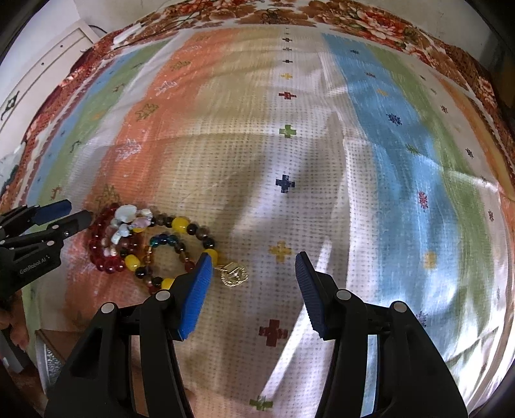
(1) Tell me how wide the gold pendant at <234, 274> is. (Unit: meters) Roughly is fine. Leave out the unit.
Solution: 0.02
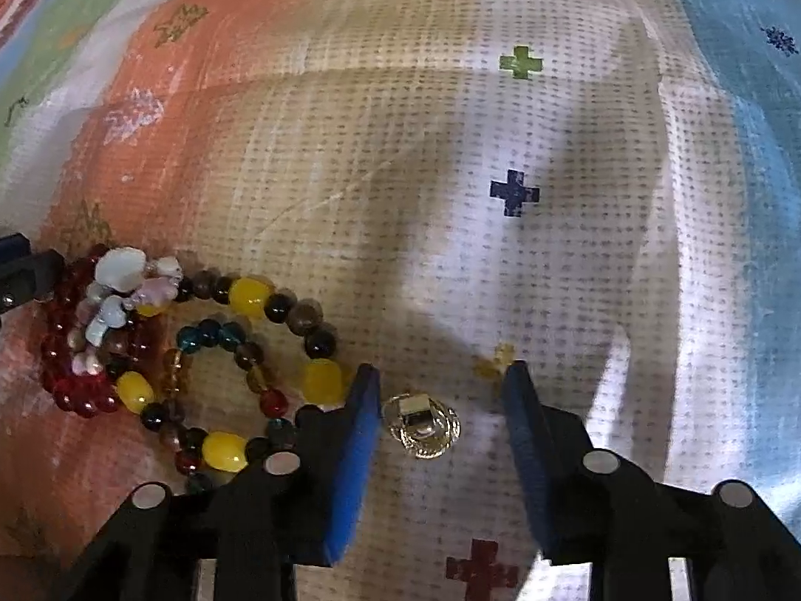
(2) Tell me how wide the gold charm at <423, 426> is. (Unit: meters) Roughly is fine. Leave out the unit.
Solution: 0.02
